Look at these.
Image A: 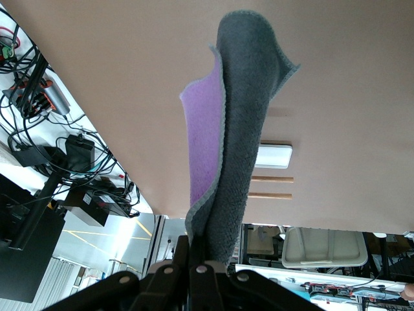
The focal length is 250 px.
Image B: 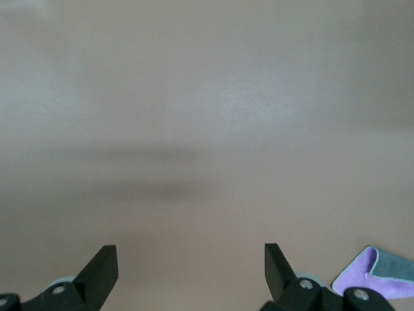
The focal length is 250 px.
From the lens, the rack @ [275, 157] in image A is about 68.2 centimetres away.
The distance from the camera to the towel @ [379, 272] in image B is 61.5 centimetres.
